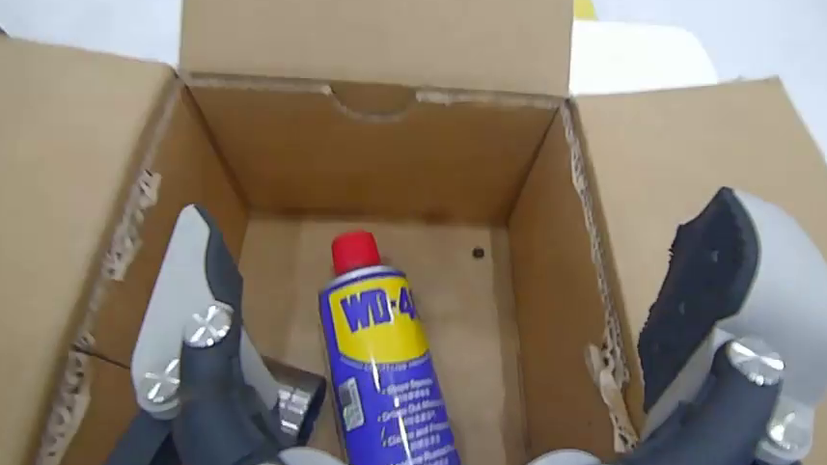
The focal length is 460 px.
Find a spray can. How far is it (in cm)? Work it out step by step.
Pixel: (390, 401)
Edges: (332, 379), (428, 352)
Size in the image = √((428 − 332)² + (379 − 352)²) = 100 px
Physical size ≈ 5.9 cm
Depth = focal length × physical size ÷ size in the image = 460 × 5.9 ÷ 100 = 27.1 cm
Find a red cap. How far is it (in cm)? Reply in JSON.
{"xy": [356, 249], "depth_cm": 32.2}
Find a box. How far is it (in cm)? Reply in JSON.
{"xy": [377, 58], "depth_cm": 26.7}
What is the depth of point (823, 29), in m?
1.757
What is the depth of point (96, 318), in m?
0.189
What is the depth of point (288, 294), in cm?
35.5
